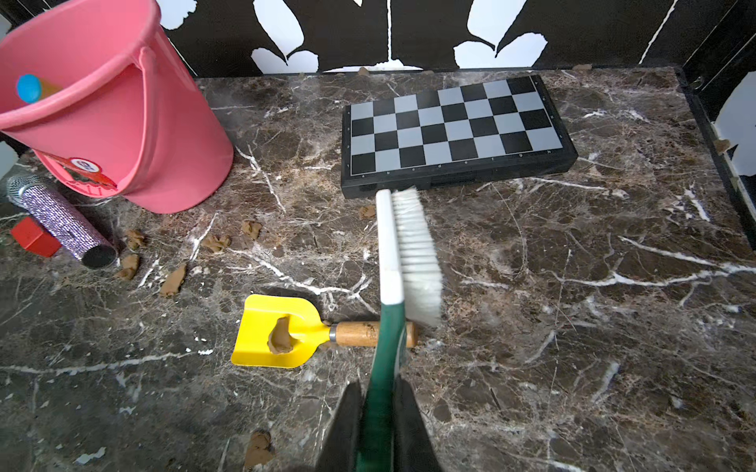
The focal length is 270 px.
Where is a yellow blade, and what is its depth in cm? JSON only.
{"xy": [266, 308], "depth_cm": 29.4}
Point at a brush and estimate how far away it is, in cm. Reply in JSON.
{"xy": [410, 271], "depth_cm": 11.9}
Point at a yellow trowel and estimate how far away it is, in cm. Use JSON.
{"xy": [282, 328], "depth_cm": 28.4}
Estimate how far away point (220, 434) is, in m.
0.262
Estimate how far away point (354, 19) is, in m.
0.443
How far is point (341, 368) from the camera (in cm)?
27.3
